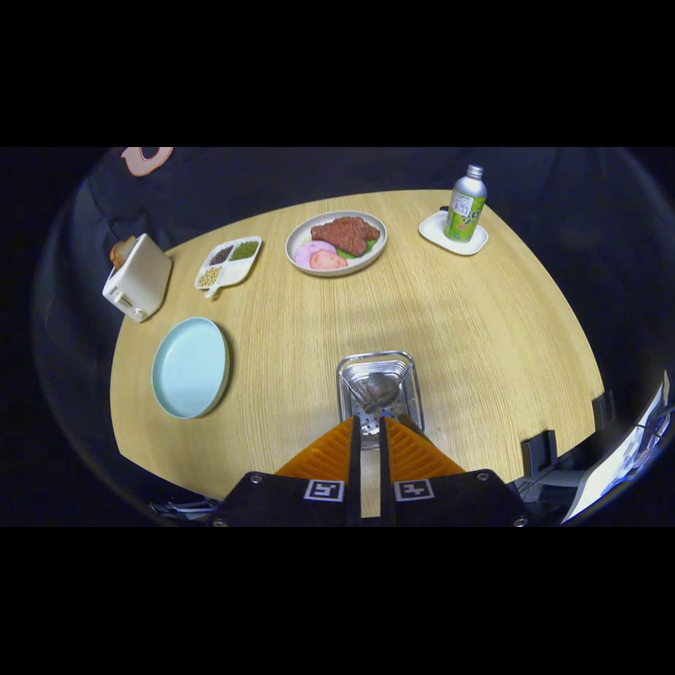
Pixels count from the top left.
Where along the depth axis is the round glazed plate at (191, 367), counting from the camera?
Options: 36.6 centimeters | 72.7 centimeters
36.6 centimeters
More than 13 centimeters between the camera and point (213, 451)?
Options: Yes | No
Yes
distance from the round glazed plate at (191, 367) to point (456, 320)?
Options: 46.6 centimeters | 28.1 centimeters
46.6 centimeters
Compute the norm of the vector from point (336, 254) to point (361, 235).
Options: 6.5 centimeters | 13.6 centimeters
6.5 centimeters
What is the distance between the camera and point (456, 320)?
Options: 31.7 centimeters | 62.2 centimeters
31.7 centimeters
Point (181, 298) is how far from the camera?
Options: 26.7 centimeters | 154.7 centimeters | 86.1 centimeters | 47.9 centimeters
47.9 centimeters
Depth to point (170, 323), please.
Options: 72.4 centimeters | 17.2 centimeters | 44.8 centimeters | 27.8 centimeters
44.8 centimeters
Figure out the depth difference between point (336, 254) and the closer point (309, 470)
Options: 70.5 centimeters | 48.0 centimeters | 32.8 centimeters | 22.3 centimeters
32.8 centimeters
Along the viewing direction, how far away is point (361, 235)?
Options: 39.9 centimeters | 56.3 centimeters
39.9 centimeters
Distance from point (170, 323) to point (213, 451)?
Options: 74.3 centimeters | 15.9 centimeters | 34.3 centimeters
34.3 centimeters
